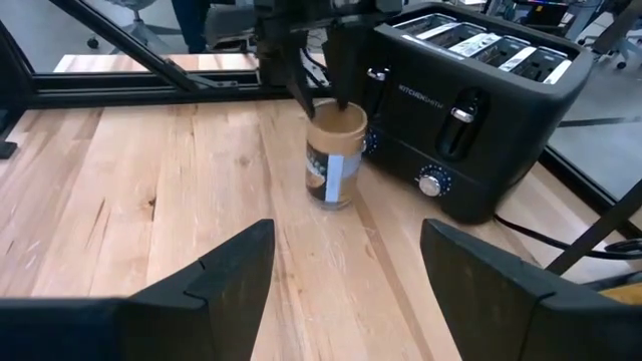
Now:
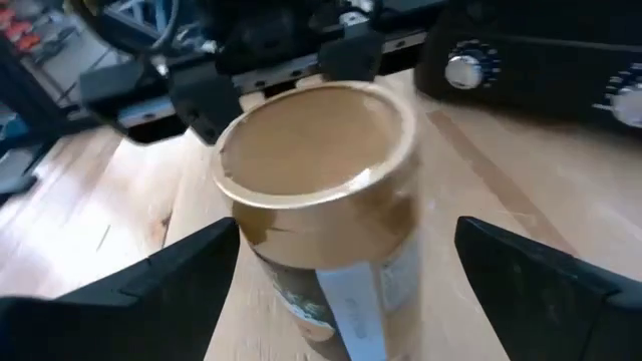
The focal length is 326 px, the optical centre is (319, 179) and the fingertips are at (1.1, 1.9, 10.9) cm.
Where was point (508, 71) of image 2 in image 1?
[381, 149]
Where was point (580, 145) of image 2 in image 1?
[407, 197]
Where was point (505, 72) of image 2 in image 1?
[379, 149]
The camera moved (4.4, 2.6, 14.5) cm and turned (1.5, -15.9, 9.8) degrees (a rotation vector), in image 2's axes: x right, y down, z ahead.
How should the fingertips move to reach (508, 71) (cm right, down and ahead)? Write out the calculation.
Match in image 1: (381, 149)
Lens distortion: small
With the camera's turn undone = (381, 149) rotated by (-1.5, 15.9, -9.8) degrees = (476, 136)
Shift in y = 136 - 71 = 65 px
Pixels from centre = 136 - 179 = -43 px
Depth = (focal length × move down - pixels from centre × move ahead) / shift = (326 × 2.6 - (-43) × 14.5) / 65 = (847.6 - (-623.5)) / 65 = 1471.1 / 65 = 22.6 cm
Right of the camera = (x - centre x) × depth / focal length = (508 - 319) × 22.6 / 326 = 13.1 cm
Down from the camera = (y - centre y) × depth / focal length = (71 - 179) × 22.6 / 326 = -7.5 cm
From the fingertips = (right, down, depth) - fingertips = (13.1, -7.5, 22.6) - (1.1, 1.9, 10.9) = (12.0, -9.4, 11.7) cm
Between the fingers? no
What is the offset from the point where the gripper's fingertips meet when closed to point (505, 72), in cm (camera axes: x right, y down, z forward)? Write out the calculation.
Match in image 1: (379, 149)
Lens distortion: small
With the camera's turn undone = (379, 149) rotated by (-1.5, 15.9, -9.8) degrees = (473, 136)
Shift in y = 136 - 72 = 64 px
Pixels from centre = 136 - 179 = -43 px
Depth = (focal length × move down - pixels from centre × move ahead) / shift = (326 × 2.6 - (-43) × 14.5) / 64 = (847.6 - (-623.5)) / 64 = 1471.1 / 64 = 23.0 cm
Right of the camera ≈ 13.3 cm
Down from the camera ≈ -7.6 cm
From the fingertips = (right, down, depth) - fingertips = (13.3, -7.6, 23.0) - (1.1, 1.9, 10.9) = (12.2, -9.5, 12.1) cm
Between the fingers? no
